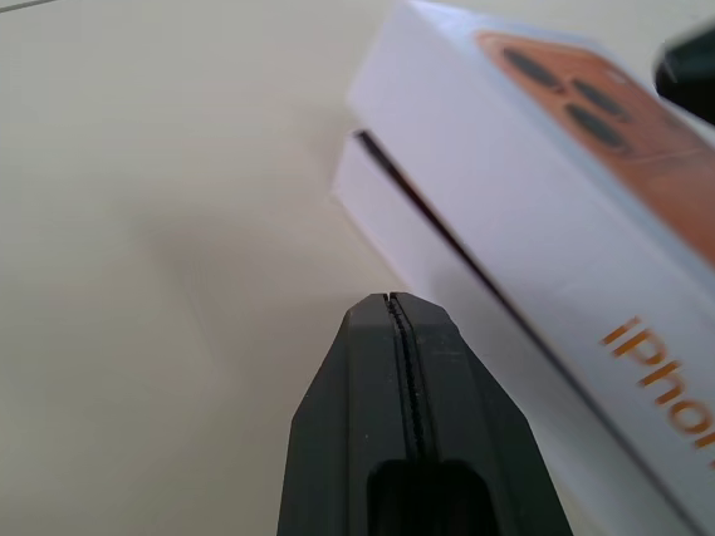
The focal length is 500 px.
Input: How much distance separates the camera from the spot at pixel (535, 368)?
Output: 10.6 centimeters
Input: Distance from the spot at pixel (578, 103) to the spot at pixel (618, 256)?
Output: 4.0 centimeters
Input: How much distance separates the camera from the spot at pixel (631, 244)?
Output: 8.6 centimeters
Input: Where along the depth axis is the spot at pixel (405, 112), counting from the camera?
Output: 11.2 centimeters
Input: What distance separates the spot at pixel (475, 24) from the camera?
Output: 11.4 centimeters
